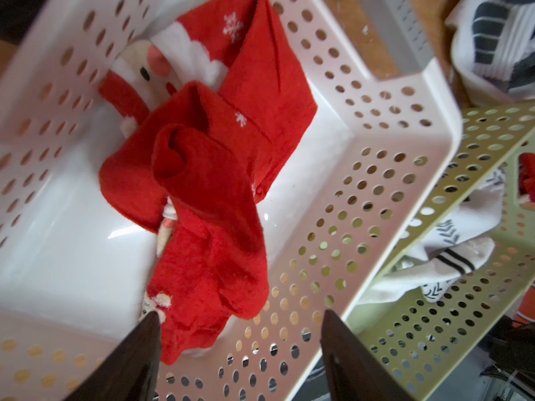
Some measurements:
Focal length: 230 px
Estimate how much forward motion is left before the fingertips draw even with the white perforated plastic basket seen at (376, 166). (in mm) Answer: 117
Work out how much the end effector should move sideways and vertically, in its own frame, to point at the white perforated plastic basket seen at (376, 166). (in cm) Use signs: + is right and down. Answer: [11.6, -2.2]
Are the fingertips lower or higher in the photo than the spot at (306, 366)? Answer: higher
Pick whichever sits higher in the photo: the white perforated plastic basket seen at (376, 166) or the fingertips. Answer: the white perforated plastic basket seen at (376, 166)
